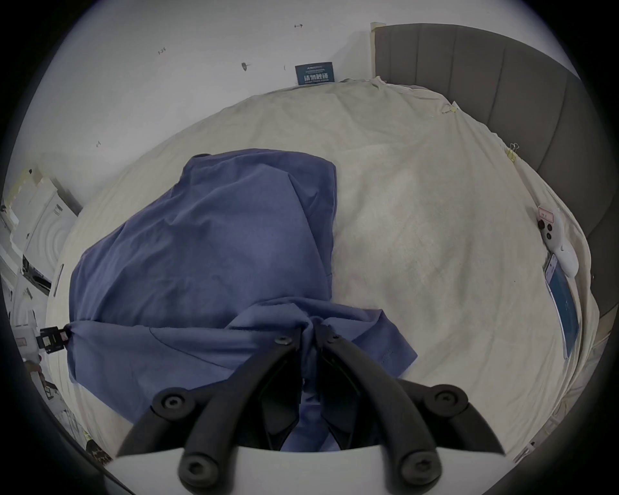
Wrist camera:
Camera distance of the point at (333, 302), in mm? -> 136 mm
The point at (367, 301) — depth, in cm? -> 13.3 cm
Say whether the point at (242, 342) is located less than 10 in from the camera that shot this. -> yes
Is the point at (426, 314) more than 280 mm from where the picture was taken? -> no
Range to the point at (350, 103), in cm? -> 33.4 cm
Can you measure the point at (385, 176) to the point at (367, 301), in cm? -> 14.2 cm
